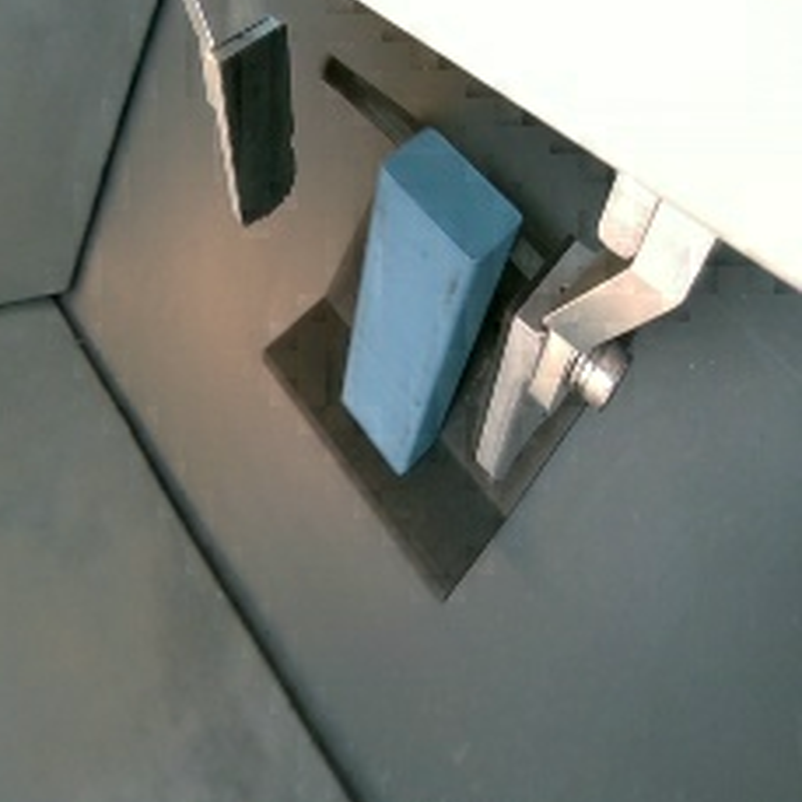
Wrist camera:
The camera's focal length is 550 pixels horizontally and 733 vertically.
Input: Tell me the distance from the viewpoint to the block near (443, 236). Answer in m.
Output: ~0.161 metres
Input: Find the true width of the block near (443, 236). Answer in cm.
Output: ~4.2 centimetres
